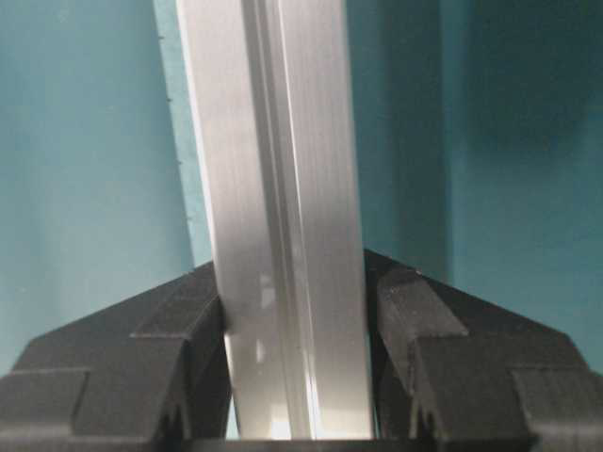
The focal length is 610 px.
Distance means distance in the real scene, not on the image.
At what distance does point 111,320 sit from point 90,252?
0.120m

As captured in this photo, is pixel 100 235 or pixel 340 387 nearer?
pixel 340 387

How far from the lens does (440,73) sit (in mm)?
179

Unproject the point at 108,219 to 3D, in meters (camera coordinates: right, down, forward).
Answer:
(-0.063, -0.005, 0.204)

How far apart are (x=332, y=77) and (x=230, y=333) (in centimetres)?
5.1

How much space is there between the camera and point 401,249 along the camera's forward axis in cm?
19.9

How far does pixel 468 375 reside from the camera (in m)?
0.080

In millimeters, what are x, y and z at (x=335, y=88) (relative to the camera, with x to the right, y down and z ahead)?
(7, -26, 107)

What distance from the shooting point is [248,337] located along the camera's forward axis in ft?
0.385

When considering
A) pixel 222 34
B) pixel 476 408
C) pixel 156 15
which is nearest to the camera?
pixel 476 408

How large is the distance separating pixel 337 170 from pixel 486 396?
0.050 m

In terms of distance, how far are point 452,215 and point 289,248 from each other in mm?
92

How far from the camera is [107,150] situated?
0.646ft

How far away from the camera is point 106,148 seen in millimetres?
197

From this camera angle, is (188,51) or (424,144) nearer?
(188,51)

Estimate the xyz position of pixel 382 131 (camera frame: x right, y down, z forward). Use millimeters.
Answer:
(26, -31, 186)

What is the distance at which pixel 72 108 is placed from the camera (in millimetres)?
194

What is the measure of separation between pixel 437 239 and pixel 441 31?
0.209 ft

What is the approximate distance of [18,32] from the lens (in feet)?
0.610

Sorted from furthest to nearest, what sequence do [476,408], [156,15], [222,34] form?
[156,15] → [222,34] → [476,408]

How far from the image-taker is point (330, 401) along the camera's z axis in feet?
0.399

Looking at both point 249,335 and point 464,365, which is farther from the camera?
point 249,335
